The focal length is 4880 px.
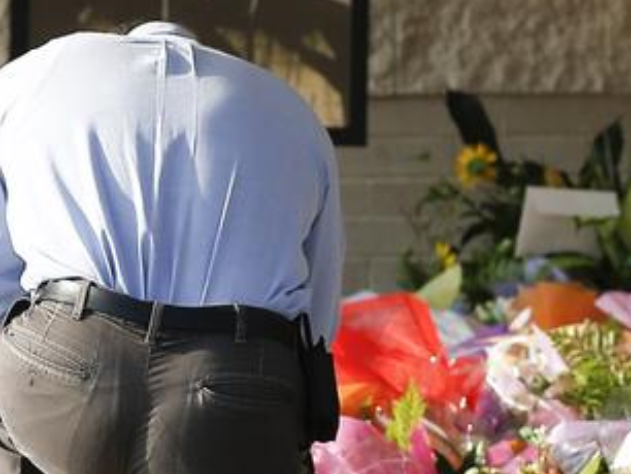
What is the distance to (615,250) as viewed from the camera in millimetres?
13956

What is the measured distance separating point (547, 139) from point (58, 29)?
2.40m

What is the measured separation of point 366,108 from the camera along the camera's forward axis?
13700 millimetres

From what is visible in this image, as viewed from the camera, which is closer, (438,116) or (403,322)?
(403,322)

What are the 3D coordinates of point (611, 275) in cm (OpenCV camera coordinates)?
(84, 11, 1393)

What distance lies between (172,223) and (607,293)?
533cm

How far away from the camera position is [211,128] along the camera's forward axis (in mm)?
7666

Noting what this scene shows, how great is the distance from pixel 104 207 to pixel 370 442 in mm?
2983

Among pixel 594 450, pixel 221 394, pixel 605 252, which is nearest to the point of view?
pixel 221 394

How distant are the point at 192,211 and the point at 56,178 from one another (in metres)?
0.24

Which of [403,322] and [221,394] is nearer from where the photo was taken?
[221,394]

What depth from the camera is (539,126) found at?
51.2 feet

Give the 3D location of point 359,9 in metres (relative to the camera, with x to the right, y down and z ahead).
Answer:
(0.13, -0.64, 13.78)

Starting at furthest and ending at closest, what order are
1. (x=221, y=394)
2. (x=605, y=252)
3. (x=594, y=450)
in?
(x=605, y=252)
(x=594, y=450)
(x=221, y=394)

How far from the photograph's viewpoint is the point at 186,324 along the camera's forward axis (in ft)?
24.8

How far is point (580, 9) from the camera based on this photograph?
15.5m

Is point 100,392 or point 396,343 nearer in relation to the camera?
point 100,392

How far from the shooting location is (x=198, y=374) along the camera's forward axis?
751 cm

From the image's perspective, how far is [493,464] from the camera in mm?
10858

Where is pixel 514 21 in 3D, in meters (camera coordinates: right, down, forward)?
(0.63, -0.69, 15.52)

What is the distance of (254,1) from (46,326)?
20.2 feet

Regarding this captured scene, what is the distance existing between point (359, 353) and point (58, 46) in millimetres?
3619

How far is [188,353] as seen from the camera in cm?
753
